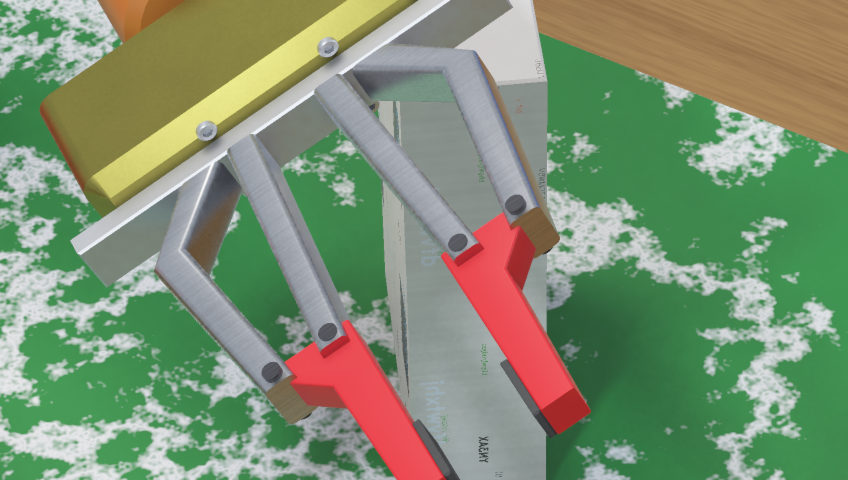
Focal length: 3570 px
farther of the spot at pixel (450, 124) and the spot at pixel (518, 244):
The spot at pixel (450, 124)
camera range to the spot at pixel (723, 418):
108.0 centimeters
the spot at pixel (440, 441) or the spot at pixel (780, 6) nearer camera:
The spot at pixel (440, 441)
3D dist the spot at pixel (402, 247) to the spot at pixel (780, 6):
113.4 centimeters
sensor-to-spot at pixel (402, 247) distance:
99.7 centimeters
